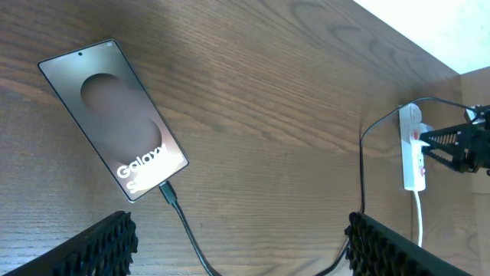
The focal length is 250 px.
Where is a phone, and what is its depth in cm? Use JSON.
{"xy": [90, 77], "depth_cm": 25.3}
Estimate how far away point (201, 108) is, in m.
0.327
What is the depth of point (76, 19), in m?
0.261
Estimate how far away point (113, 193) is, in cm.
25.9
